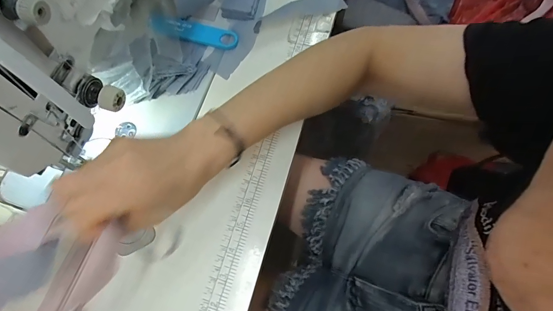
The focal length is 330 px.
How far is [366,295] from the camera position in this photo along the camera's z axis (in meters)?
0.456

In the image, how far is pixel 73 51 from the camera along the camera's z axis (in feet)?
0.752

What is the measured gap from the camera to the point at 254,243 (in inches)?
12.94

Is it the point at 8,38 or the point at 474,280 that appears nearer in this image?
the point at 8,38

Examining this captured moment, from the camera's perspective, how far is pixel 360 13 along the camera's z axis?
0.632 m

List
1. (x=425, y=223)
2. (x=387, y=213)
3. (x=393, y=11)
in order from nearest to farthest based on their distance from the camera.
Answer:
(x=425, y=223) < (x=387, y=213) < (x=393, y=11)

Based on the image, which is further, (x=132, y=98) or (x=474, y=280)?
(x=132, y=98)

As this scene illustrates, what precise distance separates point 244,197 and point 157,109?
0.154 meters

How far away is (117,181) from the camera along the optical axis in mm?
223

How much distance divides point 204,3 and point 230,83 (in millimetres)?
124

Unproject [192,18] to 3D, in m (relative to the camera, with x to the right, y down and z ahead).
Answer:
(-0.113, -0.184, 0.424)

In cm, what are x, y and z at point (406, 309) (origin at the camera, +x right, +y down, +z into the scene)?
(15.2, 18.1, 40.2)

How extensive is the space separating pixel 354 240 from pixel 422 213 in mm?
108

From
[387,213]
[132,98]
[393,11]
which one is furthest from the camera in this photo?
[393,11]

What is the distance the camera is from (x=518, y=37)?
25.9 centimetres

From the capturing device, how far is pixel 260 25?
0.414 meters

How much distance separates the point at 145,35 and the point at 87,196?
0.873 ft

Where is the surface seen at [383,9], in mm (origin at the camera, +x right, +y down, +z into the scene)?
(202, -280, 634)

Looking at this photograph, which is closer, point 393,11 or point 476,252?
point 476,252

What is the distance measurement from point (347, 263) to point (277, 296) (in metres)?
0.127

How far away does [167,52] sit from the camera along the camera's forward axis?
1.239 feet

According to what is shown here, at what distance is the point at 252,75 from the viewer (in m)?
0.398

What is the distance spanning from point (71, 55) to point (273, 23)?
0.259 metres
